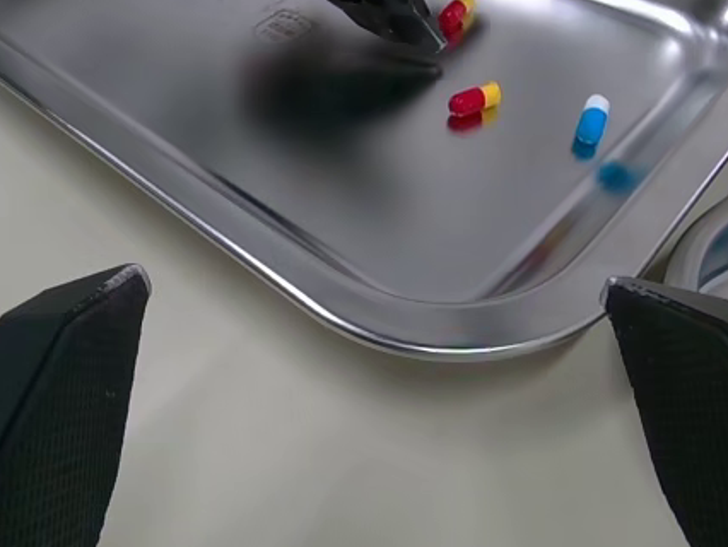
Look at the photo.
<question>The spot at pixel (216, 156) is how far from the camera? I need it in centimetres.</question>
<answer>20.9</answer>
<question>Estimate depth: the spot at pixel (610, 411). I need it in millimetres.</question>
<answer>151</answer>
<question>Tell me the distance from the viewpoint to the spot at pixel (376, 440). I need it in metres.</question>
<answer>0.149</answer>
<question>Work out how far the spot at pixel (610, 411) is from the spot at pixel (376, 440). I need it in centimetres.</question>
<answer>5.2</answer>
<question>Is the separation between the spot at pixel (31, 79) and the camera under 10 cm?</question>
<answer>no</answer>
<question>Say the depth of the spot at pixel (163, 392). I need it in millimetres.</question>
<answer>157</answer>
